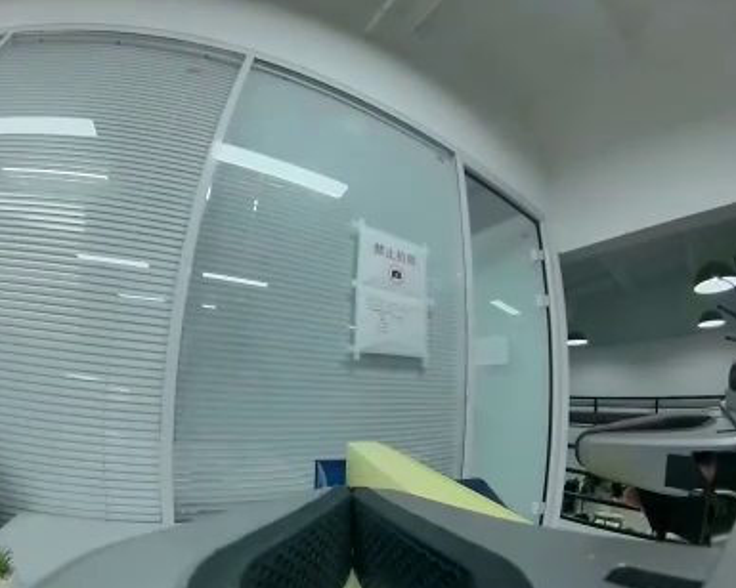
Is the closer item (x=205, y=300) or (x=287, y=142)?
(x=205, y=300)

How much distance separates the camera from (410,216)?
3.991 feet

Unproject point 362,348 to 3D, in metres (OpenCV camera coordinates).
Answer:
(-0.018, 0.177, 0.929)

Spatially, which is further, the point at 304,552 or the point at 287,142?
the point at 287,142

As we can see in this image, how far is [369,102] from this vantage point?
1252mm

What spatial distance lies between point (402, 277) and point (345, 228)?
279 millimetres

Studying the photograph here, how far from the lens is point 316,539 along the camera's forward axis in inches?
2.76

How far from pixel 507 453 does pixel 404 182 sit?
1502 mm

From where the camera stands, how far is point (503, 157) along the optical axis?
1.853m

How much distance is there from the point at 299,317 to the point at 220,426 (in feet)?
1.263

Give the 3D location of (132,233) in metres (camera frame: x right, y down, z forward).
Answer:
(-0.625, -0.188, 0.648)

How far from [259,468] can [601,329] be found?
639.3 cm

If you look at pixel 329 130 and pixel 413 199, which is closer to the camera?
pixel 329 130

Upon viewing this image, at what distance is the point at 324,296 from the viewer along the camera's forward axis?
0.910 metres

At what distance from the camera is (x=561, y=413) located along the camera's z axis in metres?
1.598

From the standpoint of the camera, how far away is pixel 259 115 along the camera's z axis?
95.1 centimetres

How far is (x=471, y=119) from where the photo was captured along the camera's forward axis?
1753 mm

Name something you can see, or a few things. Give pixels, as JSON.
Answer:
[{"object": "folder", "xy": [425, 482]}]
